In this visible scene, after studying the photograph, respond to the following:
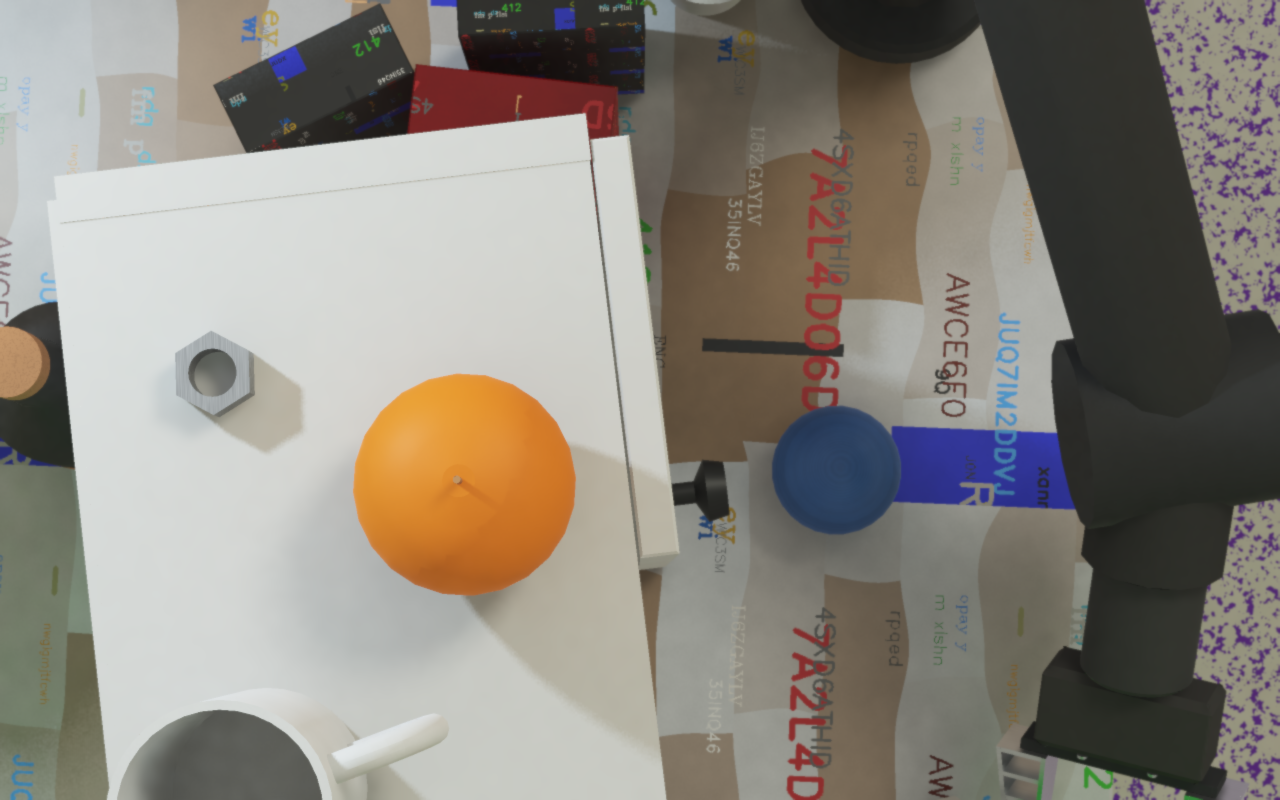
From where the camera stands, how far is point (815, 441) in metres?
1.416

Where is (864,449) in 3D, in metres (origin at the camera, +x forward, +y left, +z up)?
(1.414, -0.114, -0.025)

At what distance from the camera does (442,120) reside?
1.311 meters

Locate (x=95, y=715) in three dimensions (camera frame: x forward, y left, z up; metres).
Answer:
(1.467, 0.286, -0.166)

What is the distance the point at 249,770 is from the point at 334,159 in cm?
21.7

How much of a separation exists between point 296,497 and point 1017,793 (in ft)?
1.635

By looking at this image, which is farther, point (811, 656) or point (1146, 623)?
point (811, 656)

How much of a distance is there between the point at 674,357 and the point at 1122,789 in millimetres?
1040

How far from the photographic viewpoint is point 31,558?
147.3cm

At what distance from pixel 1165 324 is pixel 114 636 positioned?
0.476m

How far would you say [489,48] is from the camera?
4.417ft

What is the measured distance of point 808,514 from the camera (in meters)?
1.424

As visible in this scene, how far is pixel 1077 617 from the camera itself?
1472mm

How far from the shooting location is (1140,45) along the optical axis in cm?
112.6

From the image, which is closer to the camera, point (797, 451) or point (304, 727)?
point (304, 727)

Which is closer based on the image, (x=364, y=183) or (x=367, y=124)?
(x=364, y=183)

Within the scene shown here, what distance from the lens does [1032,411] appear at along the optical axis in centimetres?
147.9
